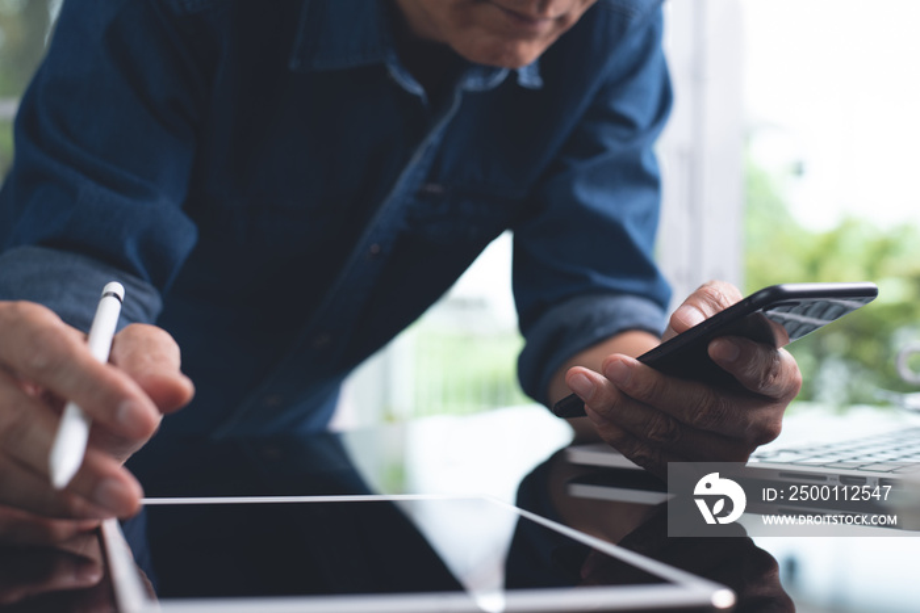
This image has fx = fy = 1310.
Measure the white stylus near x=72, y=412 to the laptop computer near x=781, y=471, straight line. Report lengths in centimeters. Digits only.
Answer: 50.4
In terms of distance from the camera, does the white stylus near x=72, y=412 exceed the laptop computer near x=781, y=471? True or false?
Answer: False.
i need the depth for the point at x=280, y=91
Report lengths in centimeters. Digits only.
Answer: 129.0
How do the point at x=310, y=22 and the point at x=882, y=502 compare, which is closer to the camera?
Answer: point at x=882, y=502
